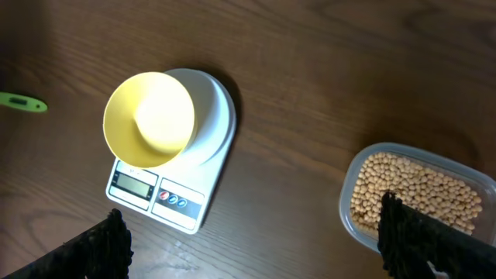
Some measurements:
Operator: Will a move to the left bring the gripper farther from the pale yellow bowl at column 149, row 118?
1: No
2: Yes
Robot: 1: No
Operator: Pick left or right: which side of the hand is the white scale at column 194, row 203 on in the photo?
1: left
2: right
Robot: 1: left
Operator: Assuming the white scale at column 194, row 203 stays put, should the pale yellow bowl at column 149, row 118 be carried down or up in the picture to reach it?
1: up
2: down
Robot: 2: down
